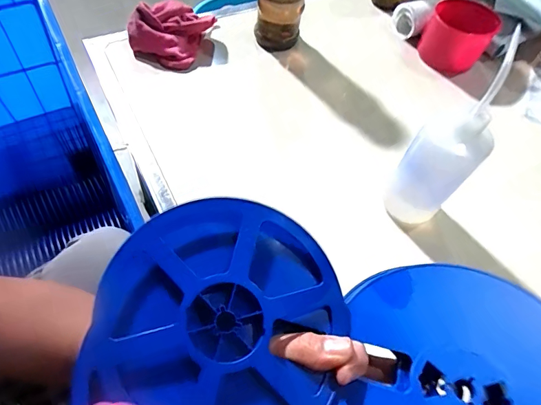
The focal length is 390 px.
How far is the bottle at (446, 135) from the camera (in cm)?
43.1
